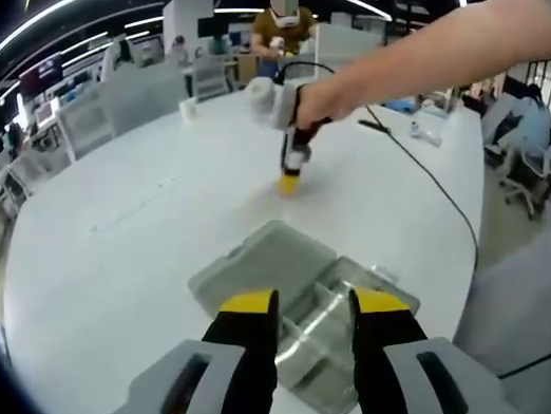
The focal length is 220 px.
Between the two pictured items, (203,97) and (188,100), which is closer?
(188,100)

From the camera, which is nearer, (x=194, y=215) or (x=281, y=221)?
(x=281, y=221)

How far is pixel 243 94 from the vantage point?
1033 millimetres

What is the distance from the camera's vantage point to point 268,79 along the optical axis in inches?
11.04

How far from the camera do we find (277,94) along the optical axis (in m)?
0.287

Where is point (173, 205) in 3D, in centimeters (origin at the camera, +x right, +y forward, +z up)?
(-20.8, 42.3, 0.1)

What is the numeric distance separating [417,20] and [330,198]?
556.0 centimetres

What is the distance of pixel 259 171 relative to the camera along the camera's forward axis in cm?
49.1

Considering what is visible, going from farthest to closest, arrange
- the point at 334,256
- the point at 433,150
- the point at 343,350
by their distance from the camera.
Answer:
the point at 433,150 > the point at 334,256 > the point at 343,350

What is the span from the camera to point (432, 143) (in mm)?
573

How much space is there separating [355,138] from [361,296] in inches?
23.13

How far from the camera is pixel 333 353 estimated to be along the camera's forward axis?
21.3 centimetres

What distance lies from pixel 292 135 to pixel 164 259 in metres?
0.284

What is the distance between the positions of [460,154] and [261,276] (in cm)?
71.0

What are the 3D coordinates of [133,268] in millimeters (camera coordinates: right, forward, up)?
(-242, 312, -105)

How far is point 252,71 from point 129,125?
324.0 centimetres

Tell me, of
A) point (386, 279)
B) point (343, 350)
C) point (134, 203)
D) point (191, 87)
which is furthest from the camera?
point (191, 87)

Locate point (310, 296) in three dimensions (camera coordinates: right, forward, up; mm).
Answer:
(39, 246, -105)

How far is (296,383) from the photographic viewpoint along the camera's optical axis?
190 millimetres

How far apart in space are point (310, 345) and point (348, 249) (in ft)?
0.525

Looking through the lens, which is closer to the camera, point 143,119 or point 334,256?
point 334,256

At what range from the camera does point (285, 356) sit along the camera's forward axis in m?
0.217

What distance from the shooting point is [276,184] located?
1.484 ft
